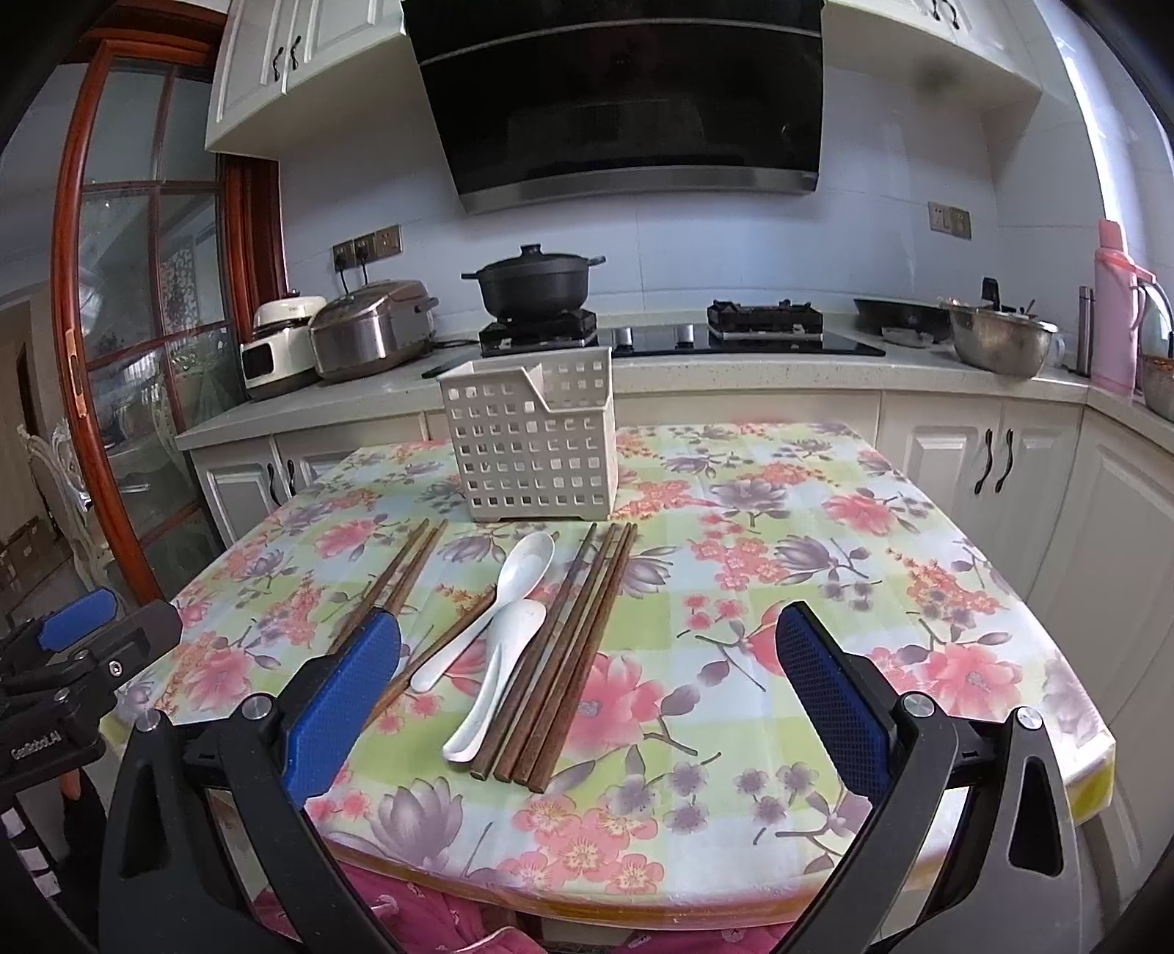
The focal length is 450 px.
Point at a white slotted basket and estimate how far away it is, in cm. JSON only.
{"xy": [532, 422], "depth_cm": 39.0}
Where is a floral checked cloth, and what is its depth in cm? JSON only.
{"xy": [695, 803], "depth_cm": 16.9}
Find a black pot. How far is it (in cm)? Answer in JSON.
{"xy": [532, 286], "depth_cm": 79.8}
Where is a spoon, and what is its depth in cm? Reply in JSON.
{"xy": [527, 561], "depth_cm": 34.3}
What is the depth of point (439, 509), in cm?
47.7
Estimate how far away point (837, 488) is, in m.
0.432
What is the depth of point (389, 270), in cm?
115.3
